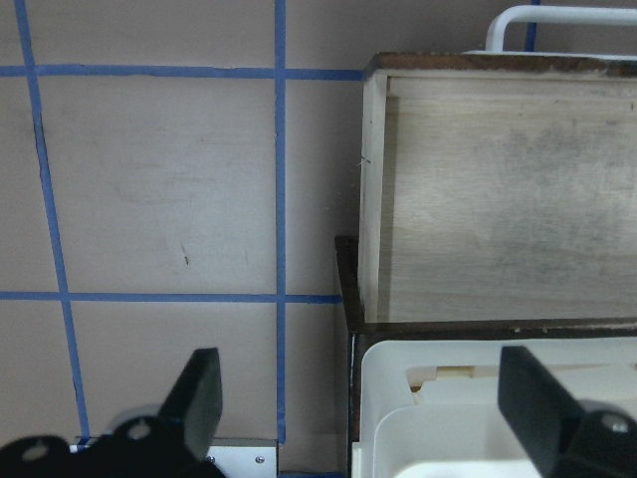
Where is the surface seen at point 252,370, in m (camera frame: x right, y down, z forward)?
(-0.087, 0.156, 0.545)

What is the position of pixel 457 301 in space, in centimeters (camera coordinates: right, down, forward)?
(10.7, 5.2, 38.0)

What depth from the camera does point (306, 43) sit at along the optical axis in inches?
17.34

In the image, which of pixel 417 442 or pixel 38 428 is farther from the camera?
pixel 38 428

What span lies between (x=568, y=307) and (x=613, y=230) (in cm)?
7.1

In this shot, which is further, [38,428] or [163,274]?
[38,428]

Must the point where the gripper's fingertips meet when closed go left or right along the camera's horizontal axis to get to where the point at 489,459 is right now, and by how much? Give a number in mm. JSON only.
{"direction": "right", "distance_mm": 62}

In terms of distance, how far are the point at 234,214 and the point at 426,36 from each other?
0.258 meters

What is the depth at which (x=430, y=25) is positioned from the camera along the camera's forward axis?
43.7 cm

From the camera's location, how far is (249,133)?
46.4 cm

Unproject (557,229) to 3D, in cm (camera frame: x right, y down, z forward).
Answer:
(18.3, -0.6, 36.7)

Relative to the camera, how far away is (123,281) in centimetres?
50.9

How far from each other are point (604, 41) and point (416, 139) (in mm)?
250

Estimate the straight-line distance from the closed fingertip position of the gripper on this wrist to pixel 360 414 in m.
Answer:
0.169

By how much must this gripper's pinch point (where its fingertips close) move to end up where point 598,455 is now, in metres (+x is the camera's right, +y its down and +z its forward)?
(0.040, 0.003, -0.071)

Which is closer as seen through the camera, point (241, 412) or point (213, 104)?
point (213, 104)

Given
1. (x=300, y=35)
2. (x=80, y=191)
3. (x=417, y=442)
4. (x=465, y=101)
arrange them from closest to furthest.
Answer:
(x=417, y=442)
(x=465, y=101)
(x=300, y=35)
(x=80, y=191)

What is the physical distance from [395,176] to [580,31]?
0.258 m

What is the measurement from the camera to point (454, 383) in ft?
0.860

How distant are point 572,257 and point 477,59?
7.52 inches

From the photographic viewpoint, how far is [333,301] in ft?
1.707

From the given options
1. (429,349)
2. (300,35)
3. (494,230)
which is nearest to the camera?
(429,349)

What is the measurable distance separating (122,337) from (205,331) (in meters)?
0.095

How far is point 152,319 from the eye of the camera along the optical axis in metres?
0.523

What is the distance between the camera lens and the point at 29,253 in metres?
0.498

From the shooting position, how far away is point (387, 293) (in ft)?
1.237

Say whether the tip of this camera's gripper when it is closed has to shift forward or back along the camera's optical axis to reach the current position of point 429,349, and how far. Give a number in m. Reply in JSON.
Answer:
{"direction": "forward", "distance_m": 0.133}
